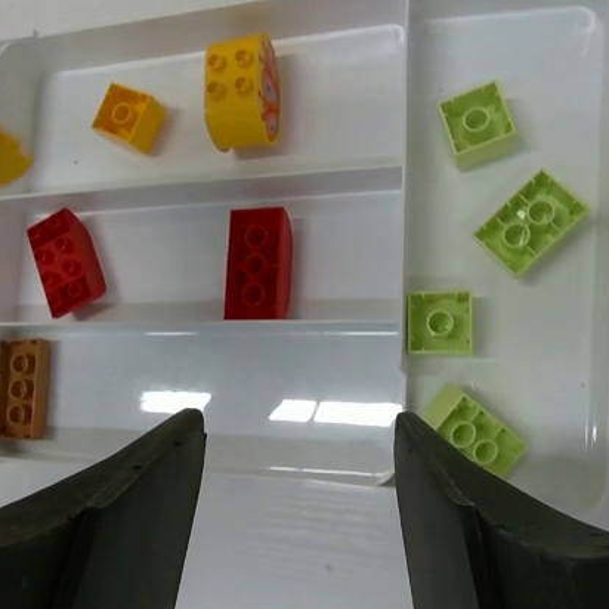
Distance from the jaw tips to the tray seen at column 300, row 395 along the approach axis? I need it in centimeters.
10.8 cm forward.
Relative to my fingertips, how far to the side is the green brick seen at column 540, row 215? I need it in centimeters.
Maybe 11.5 cm to the right.
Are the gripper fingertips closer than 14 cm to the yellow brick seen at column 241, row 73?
nope
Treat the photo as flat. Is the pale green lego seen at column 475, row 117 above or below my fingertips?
The pale green lego seen at column 475, row 117 appears above the fingertips in the photo.
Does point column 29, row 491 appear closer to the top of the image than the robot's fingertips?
Nope.
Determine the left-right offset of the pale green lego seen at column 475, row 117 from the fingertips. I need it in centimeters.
Looks like 8.5 cm to the right.
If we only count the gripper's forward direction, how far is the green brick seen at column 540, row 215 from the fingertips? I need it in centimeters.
The green brick seen at column 540, row 215 is 15.7 cm ahead.
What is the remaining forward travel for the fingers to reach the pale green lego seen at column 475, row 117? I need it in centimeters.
Looks like 20.4 cm.
